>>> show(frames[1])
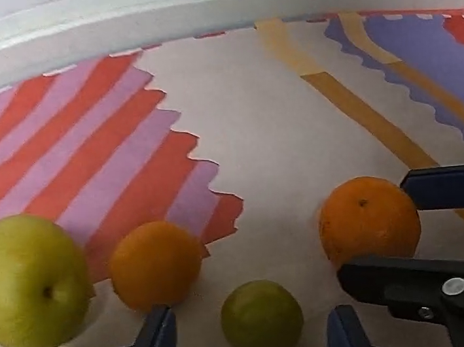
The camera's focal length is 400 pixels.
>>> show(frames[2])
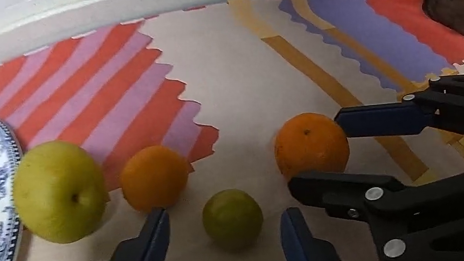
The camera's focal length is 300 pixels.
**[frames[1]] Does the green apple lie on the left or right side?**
Left

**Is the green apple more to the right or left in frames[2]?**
Left

